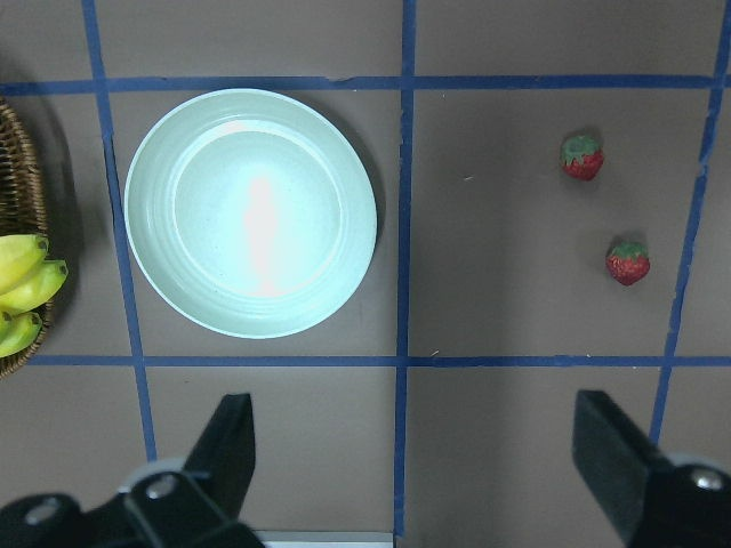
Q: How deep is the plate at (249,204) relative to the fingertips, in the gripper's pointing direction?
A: 28.6 cm.
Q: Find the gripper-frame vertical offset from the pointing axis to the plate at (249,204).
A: Up by 3.5 cm.
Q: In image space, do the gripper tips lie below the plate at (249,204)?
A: Yes.
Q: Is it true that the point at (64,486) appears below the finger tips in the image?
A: Yes.
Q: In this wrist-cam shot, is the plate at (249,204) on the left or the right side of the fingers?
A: Left.
